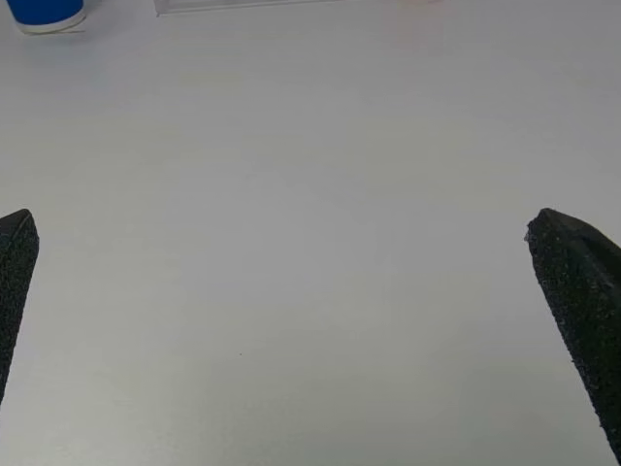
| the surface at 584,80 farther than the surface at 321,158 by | 6.0 centimeters |
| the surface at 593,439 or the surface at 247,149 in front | the surface at 593,439 |
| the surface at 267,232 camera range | 31.5 centimeters |
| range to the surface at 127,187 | 34.4 centimeters |
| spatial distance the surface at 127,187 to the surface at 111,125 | 7.0 centimeters |
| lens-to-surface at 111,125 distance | 39.2 centimeters |
